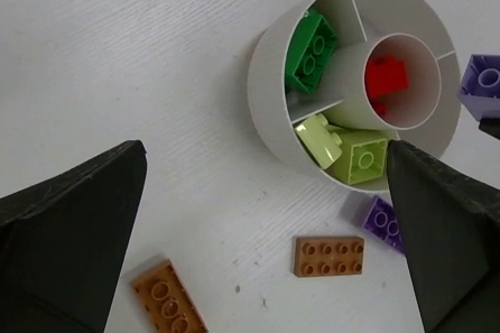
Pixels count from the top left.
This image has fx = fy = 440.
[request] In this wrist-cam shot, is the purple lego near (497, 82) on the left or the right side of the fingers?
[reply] Right.
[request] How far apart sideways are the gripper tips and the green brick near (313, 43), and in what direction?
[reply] 2.9 centimeters right.
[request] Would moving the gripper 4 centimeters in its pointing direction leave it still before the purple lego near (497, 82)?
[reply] Yes.
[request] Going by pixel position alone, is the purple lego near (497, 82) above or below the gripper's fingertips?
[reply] Above.
